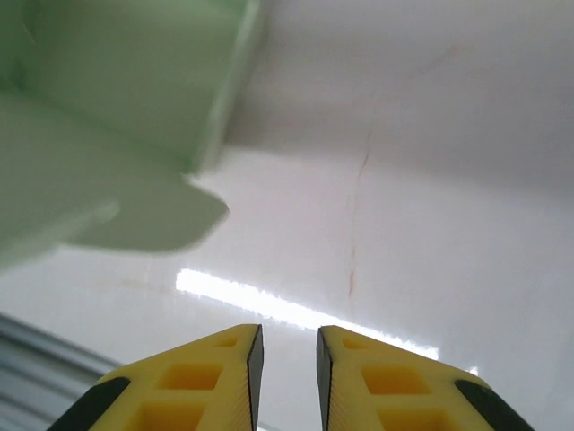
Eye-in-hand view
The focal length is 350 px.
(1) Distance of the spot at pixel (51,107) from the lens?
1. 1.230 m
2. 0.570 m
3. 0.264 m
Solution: 3
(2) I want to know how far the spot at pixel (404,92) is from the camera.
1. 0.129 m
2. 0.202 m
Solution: 2
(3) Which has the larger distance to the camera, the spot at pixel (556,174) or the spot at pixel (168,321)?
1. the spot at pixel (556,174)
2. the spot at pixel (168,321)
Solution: 2
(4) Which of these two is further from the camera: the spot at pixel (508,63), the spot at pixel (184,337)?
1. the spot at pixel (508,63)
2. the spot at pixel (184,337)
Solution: 2
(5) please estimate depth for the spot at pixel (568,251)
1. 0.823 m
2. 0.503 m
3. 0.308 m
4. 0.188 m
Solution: 4
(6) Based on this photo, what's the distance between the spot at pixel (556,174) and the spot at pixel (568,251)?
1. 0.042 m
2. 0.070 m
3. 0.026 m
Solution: 1
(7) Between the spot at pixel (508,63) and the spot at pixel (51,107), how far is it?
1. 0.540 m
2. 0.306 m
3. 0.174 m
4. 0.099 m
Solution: 2
